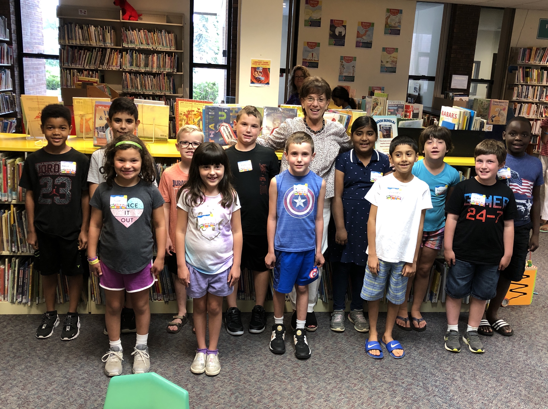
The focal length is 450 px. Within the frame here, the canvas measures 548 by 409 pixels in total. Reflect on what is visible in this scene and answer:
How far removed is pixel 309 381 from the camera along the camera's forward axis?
7.70 feet

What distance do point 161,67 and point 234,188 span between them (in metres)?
5.52

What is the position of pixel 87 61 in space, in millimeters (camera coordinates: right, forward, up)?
(-2939, 7094, 2245)

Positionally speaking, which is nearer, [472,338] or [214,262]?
[214,262]

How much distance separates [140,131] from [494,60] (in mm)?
8790

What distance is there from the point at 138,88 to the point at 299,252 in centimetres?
571

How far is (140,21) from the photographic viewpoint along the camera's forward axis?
23.0 feet

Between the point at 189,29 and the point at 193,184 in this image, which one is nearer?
the point at 193,184

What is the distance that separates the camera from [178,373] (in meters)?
2.36

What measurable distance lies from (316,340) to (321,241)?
64 centimetres

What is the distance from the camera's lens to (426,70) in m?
9.61

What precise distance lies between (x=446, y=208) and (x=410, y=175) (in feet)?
1.18

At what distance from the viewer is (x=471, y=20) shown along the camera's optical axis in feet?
29.7

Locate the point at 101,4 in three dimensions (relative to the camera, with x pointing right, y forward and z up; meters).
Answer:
(-2.74, 7.14, 3.17)

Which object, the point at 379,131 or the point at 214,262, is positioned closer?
the point at 214,262

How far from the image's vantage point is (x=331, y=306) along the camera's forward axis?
10.4 ft

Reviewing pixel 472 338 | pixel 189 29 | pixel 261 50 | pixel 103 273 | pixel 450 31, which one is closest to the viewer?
pixel 103 273

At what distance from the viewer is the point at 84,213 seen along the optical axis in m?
2.56

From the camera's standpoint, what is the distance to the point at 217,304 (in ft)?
7.75

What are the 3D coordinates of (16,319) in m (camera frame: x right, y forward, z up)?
(-1.61, 2.81, -0.72)

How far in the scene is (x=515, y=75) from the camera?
8414 mm

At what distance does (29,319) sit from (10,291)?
0.22 m

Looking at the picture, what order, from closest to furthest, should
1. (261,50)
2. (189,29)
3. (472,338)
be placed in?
(472,338)
(261,50)
(189,29)
